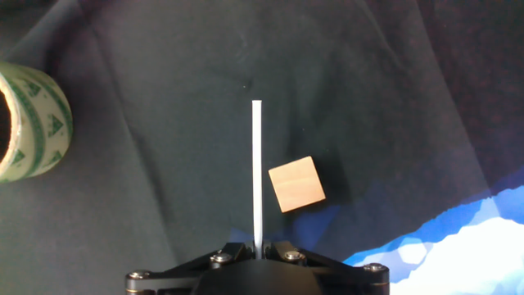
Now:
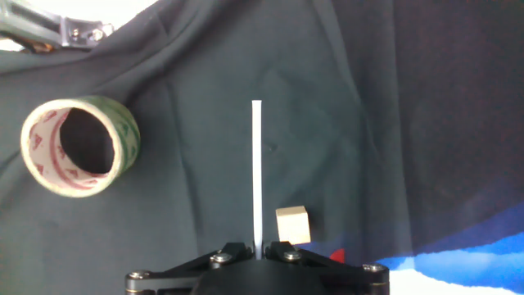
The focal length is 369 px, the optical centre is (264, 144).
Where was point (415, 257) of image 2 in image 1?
[496, 197]
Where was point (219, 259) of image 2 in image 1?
on the gripper
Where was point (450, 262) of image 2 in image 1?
out of view
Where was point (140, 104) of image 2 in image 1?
[64, 68]
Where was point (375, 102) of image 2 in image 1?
out of view
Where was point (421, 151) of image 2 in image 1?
[459, 40]
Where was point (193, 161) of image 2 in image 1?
[145, 126]
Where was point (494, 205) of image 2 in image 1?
out of view
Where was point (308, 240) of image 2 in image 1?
[321, 196]
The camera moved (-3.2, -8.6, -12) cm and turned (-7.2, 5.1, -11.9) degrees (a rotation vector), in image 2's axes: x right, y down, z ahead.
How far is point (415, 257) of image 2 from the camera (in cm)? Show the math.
Same point in image 1: (496, 197)
Lens distortion: small
Corrected for the turn = (496, 197) rotated by (7.2, -5.1, 11.9) degrees = (439, 189)
Shift in y = 189 - 257 = -68 px
Pixels from centre = 189 - 144 = 45 px
Depth = (focal length · move down - pixels from centre · move ahead) / shift = (369 · (-8.6) - 45 · (-12)) / (-68) = (-3173.4 - (-540)) / (-68) = -2633.4 / (-68) = 38.7 cm
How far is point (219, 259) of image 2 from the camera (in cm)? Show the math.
Same point in image 1: it moves with the camera, so can't triangulate
Estimated depth ≈ 13.2 cm
